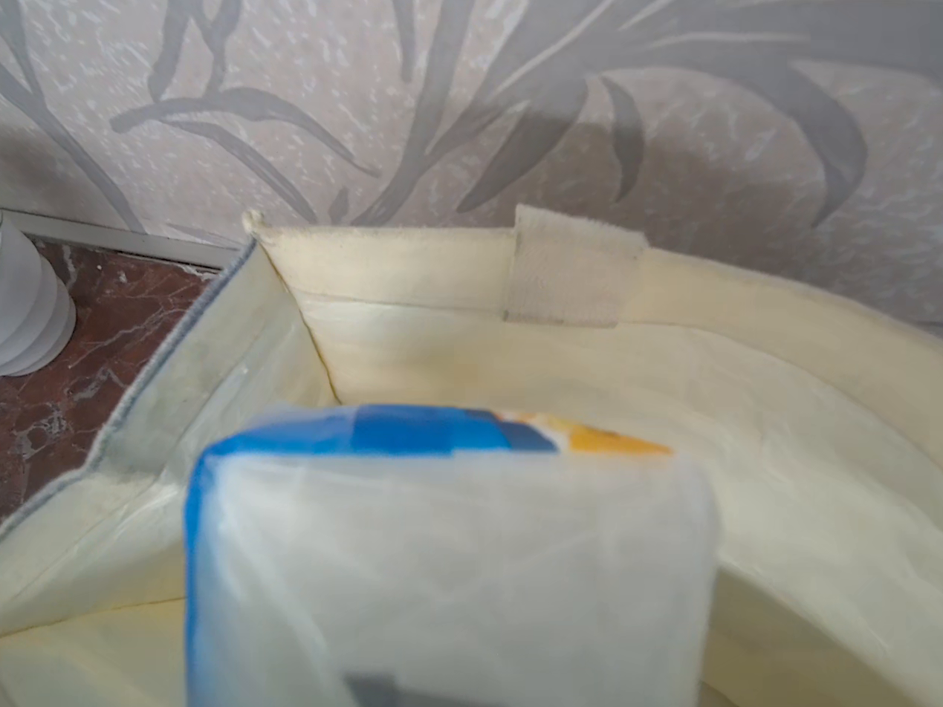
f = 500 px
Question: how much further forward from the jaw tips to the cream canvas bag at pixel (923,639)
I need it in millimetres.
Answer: 56

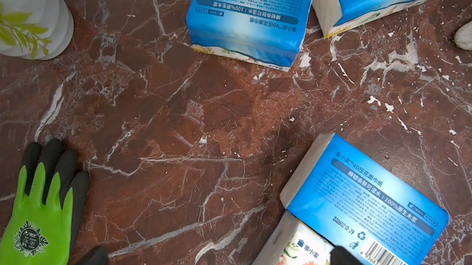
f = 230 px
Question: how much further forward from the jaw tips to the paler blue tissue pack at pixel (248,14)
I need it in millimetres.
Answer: 210

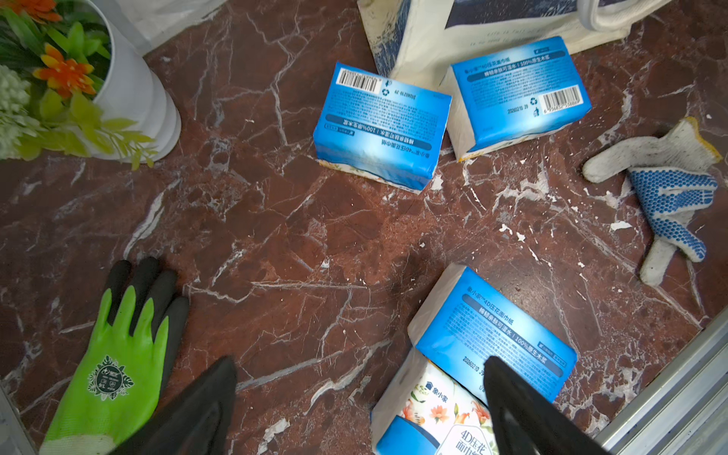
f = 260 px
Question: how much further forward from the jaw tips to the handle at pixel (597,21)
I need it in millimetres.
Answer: 216

